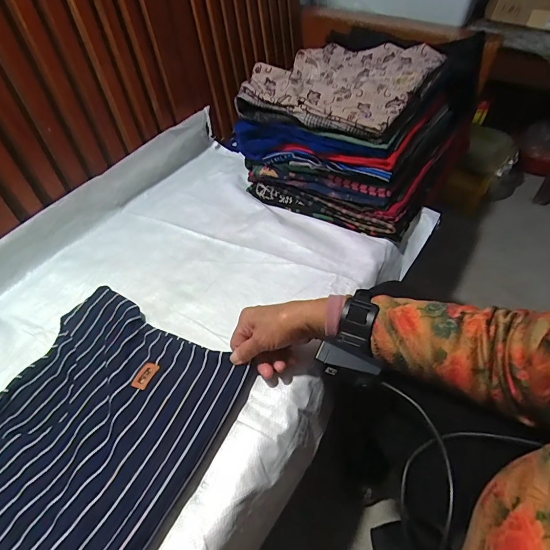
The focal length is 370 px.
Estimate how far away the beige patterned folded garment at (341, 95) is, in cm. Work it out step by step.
Endpoints: (240, 85), (424, 85)
Actual span ~ 33.9 cm
Apparent span = 424 - 240 = 184 px
Depth = focal length * actual span / apparent span = 370 * 33.9 / 184 = 68.2 cm
